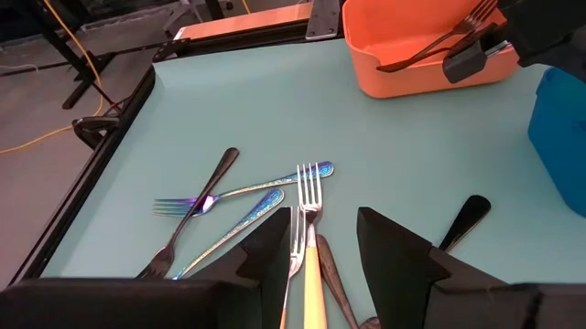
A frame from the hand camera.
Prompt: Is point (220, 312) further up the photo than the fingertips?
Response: No.

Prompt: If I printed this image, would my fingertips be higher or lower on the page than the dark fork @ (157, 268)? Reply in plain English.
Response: In the image, the fingertips appear higher than the dark fork @ (157, 268).

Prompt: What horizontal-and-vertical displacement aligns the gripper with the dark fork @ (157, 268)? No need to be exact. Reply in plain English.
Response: The move is 6 inches left and 6 inches down.

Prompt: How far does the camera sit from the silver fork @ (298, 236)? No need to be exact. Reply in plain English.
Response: Estimated at 11 inches.

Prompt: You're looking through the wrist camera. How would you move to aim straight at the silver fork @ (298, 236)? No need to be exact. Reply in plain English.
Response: About 0 inches left and 4 inches down.

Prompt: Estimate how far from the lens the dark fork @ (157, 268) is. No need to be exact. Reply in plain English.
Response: 12 inches from the camera.

